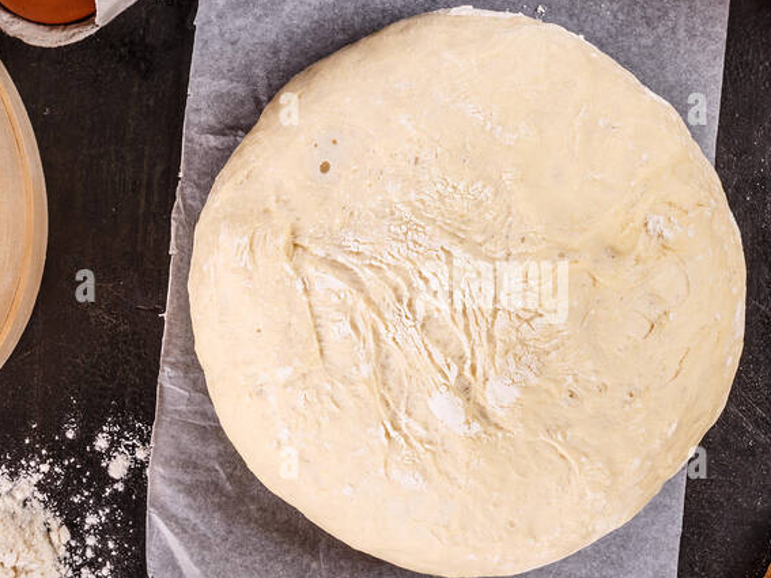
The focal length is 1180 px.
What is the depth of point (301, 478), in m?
0.346
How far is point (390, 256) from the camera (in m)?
0.336
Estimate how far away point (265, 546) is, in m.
0.392
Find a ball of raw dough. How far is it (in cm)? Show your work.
Position in the image: (465, 295)
Edge pixels: (434, 571), (502, 14)
Size in the image = √((502 - 434)² + (571 - 14)²) = 561 px
Actual size ≈ 16.1 cm
Distance from the camera = focal length · actual size / size in the image = 1180 · 16.1 / 561 = 33.9 cm
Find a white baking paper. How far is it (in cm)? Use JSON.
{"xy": [188, 439], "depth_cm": 39.2}
